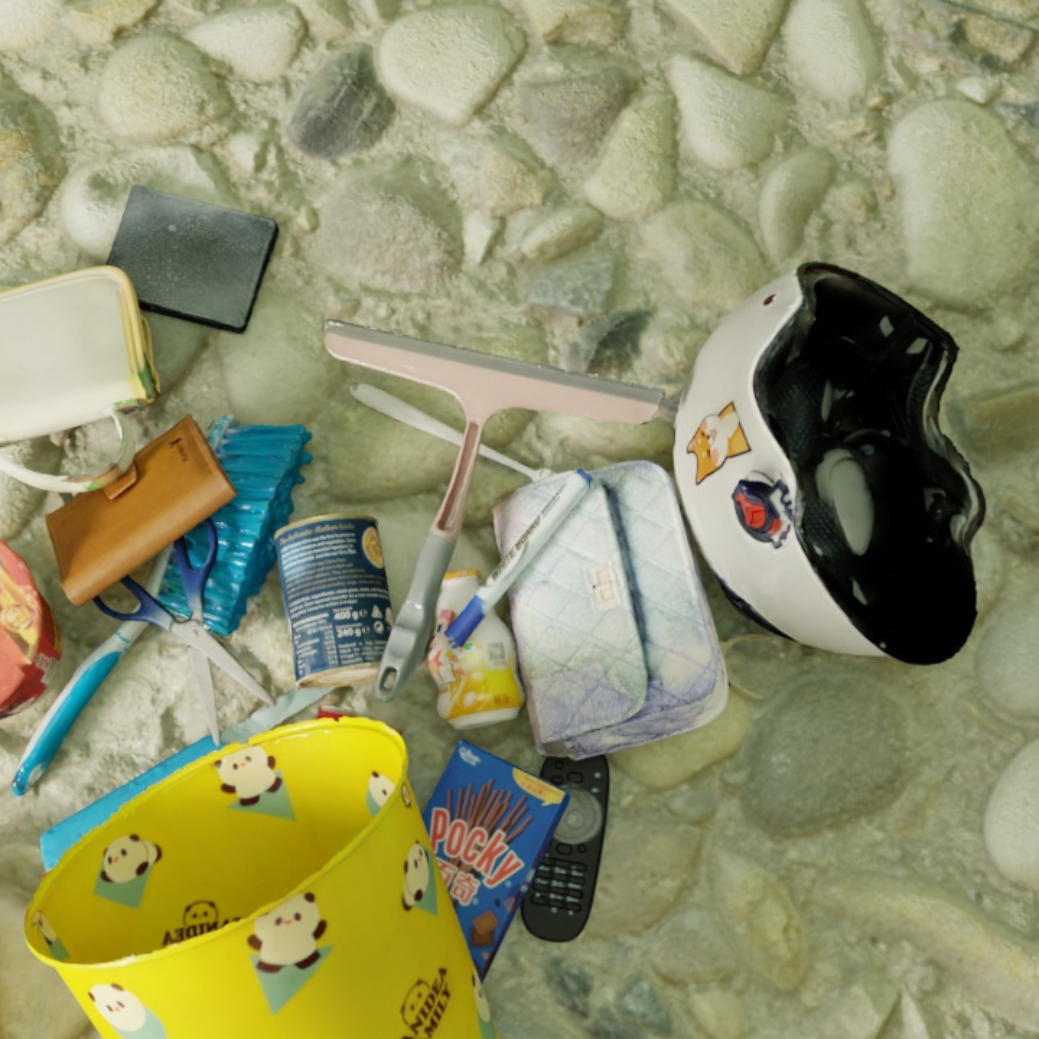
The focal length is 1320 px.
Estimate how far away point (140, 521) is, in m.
0.902
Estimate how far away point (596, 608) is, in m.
0.871
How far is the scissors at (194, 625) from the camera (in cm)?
90.9
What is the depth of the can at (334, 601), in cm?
93.0
